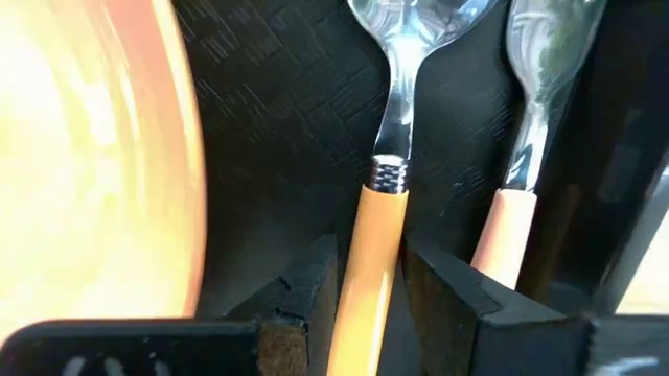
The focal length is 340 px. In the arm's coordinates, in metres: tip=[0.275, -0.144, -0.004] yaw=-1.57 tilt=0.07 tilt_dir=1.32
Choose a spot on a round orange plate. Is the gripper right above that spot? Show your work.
Round orange plate: at (85, 157)
Where the gripper would land: (374, 247)
Offset right in the image ~ -0.086 m
Offset up in the image ~ 0.030 m
Image right, in the arm's axes = (cos(yaw), sin(yaw)) = (cos(-1.57), sin(-1.57)) = (0.001, -1.000)
Image up, in the arm's axes = (-sin(yaw), cos(yaw)) = (1.000, 0.001)
Move = offset right * image right + offset up * image up = -0.086 * (0.001, -1.000) + 0.030 * (1.000, 0.001) = (0.030, 0.086) m
Goal = tip + move = (0.275, -0.144) + (0.030, 0.086) = (0.305, -0.058) m
Distance to move = sqrt(0.030**2 + 0.086**2) = 0.091 m
Lined up (within 0.02 m)? 0.091 >= 0.02, so no
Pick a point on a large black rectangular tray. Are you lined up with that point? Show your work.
Large black rectangular tray: at (271, 124)
Where the gripper would land: (374, 247)
Offset right in the image ~ -0.031 m
Offset up in the image ~ 0.039 m
Image right, in the arm's axes = (cos(yaw), sin(yaw)) = (cos(-1.57), sin(-1.57)) = (0.001, -1.000)
Image up, in the arm's axes = (-sin(yaw), cos(yaw)) = (1.000, 0.001)
Move = offset right * image right + offset up * image up = -0.031 * (0.001, -1.000) + 0.039 * (1.000, 0.001) = (0.039, 0.031) m
Goal = tip + move = (0.275, -0.144) + (0.039, 0.031) = (0.314, -0.113) m
Distance to move = sqrt(0.039**2 + 0.031**2) = 0.050 m
Lined up (within 0.02 m)? 0.050 >= 0.02, so no
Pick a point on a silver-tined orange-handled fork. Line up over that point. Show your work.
Silver-tined orange-handled fork: at (506, 235)
Where the gripper would land: (374, 247)
Offset right in the image ~ 0.037 m
Offset up in the image ~ 0.009 m
Image right, in the arm's axes = (cos(yaw), sin(yaw)) = (cos(-1.57), sin(-1.57)) = (0.001, -1.000)
Image up, in the arm's axes = (-sin(yaw), cos(yaw)) = (1.000, 0.001)
Move = offset right * image right + offset up * image up = 0.037 * (0.001, -1.000) + 0.009 * (1.000, 0.001) = (0.009, -0.037) m
Goal = tip + move = (0.275, -0.144) + (0.009, -0.037) = (0.284, -0.181) m
Distance to move = sqrt(0.009**2 + (-0.037)**2) = 0.038 m
Already lined up (within 0.02 m)? 0.038 >= 0.02, so no
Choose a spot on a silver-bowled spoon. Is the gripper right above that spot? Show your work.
Silver-bowled spoon: at (378, 226)
Where the gripper would land: (374, 247)
Offset right in the image ~ 0.001 m
Offset up in the image ~ 0.012 m
Image right, in the arm's axes = (cos(yaw), sin(yaw)) = (cos(-1.57), sin(-1.57)) = (0.001, -1.000)
Image up, in the arm's axes = (-sin(yaw), cos(yaw)) = (1.000, 0.001)
Move = offset right * image right + offset up * image up = 0.001 * (0.001, -1.000) + 0.012 * (1.000, 0.001) = (0.012, -0.001) m
Goal = tip + move = (0.275, -0.144) + (0.012, -0.001) = (0.287, -0.145) m
Distance to move = sqrt(0.012**2 + (-0.001)**2) = 0.012 m
Lined up (within 0.02 m)? 0.012 < 0.02, so yes
